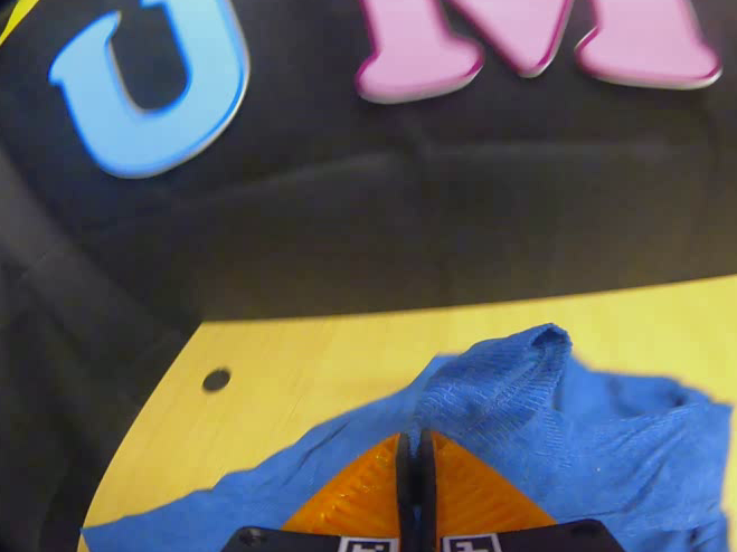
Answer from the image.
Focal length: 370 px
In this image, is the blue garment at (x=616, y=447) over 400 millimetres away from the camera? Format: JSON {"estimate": false}
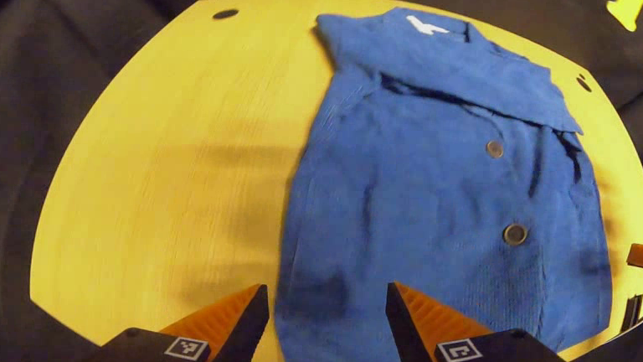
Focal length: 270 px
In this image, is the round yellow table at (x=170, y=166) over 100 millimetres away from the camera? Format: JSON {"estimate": true}
